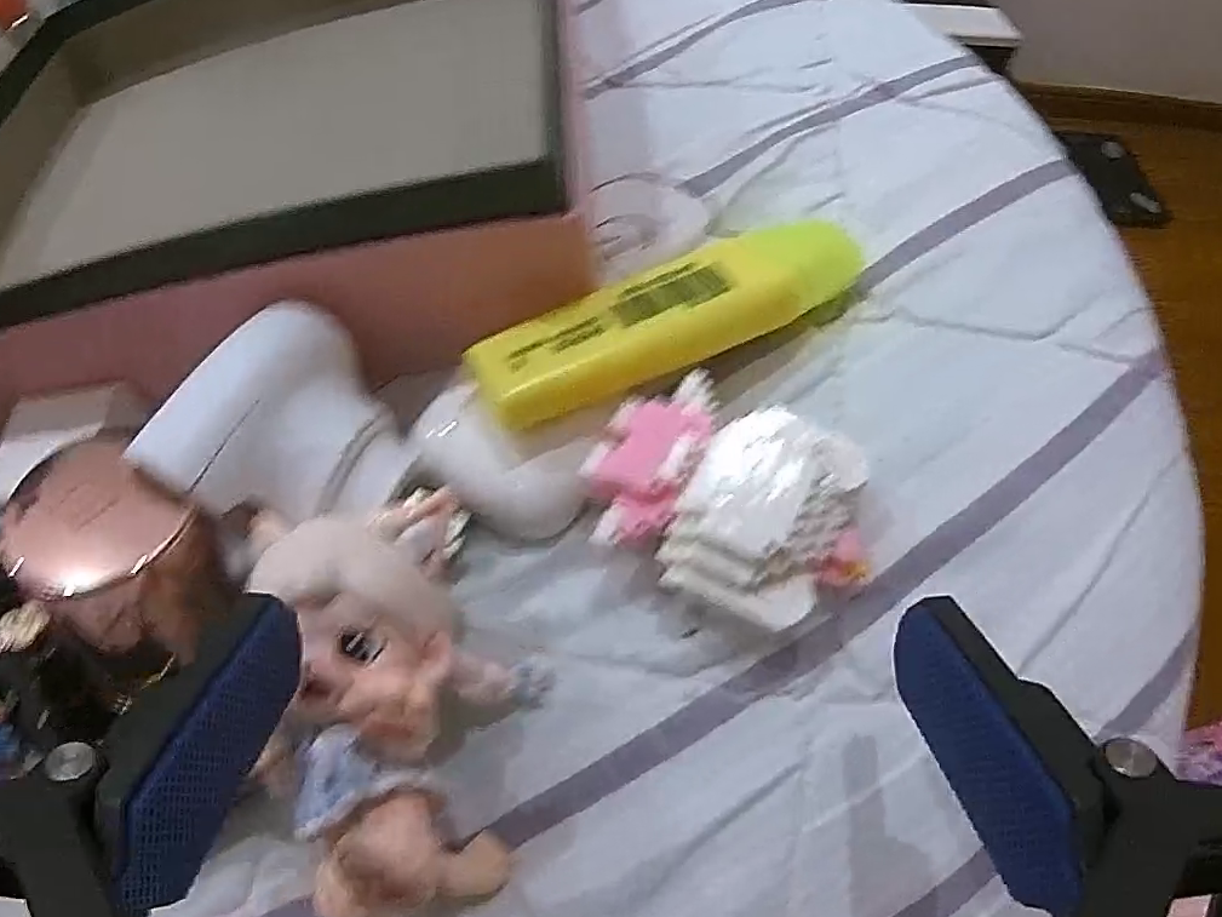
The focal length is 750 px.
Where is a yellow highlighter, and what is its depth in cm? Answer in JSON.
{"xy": [717, 296], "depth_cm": 16.4}
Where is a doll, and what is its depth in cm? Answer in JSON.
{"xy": [380, 652], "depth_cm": 11.7}
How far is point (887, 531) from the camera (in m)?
0.149
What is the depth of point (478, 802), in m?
0.129
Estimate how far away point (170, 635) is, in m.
0.126
